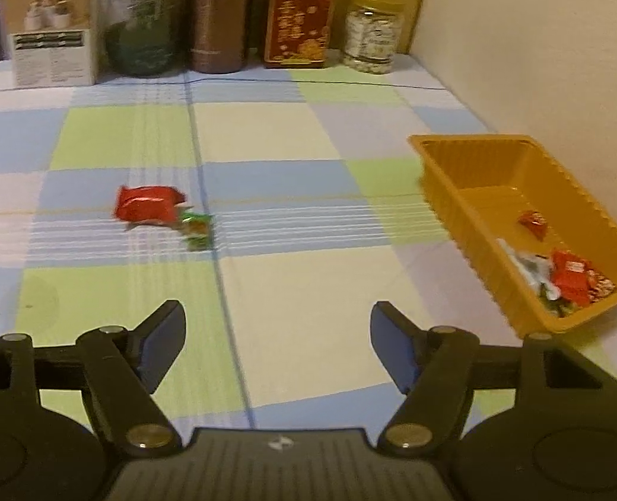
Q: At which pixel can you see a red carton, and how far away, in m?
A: x=301, y=19, 0.637 m
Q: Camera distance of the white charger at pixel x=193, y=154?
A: No white charger visible.
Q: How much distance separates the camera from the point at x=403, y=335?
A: 0.116 m.
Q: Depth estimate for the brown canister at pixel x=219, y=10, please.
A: 0.584 m.
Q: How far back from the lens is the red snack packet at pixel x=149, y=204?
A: 0.393 m.
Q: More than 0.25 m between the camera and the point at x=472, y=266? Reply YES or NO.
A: YES.
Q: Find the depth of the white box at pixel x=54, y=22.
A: 0.483 m.
